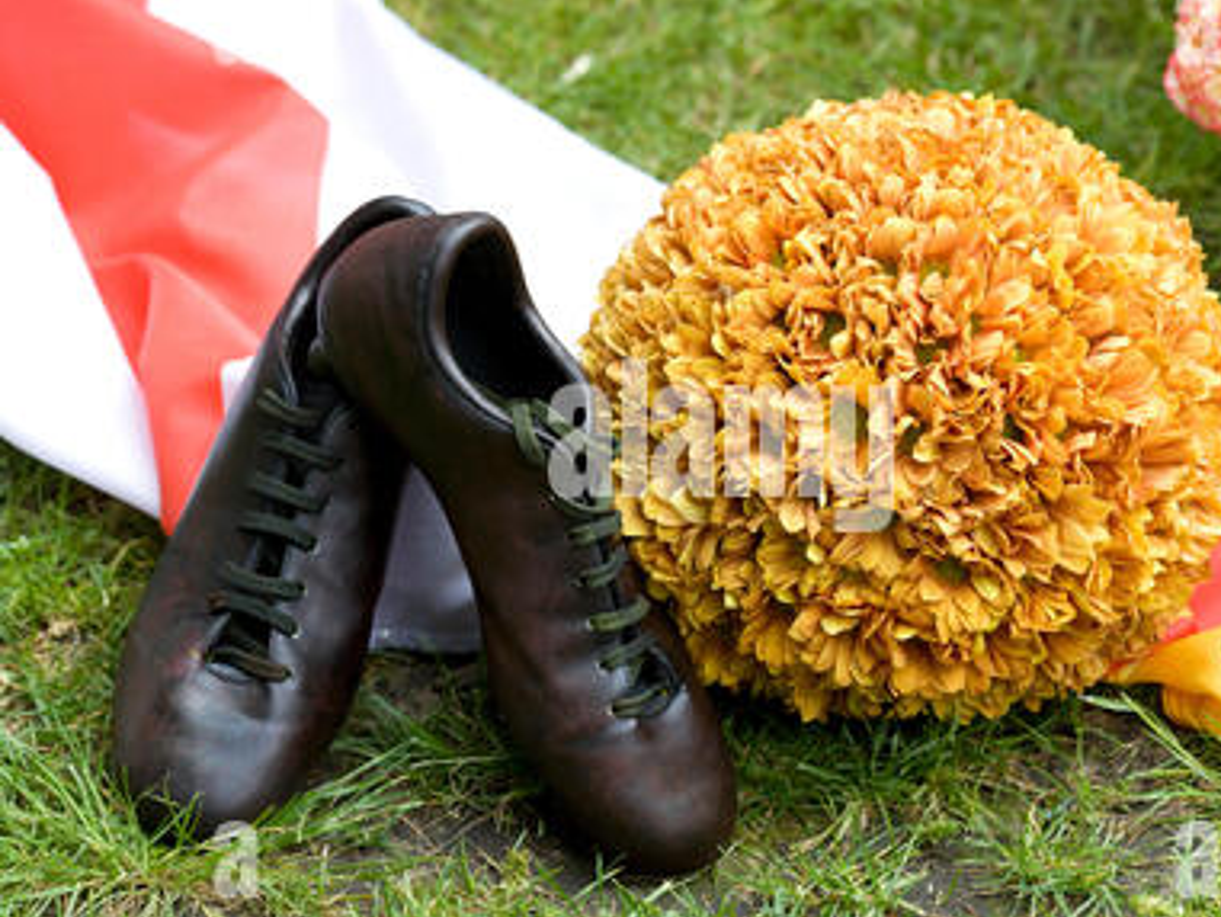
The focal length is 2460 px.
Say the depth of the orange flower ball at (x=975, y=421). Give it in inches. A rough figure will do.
37 inches.
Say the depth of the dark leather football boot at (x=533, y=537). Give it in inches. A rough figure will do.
39 inches.
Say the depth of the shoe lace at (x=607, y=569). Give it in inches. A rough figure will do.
39 inches.
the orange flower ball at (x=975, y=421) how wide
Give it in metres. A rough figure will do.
0.26 metres.
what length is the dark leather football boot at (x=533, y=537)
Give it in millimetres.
281 millimetres.
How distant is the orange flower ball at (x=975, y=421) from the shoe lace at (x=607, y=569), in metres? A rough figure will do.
0.16 metres.
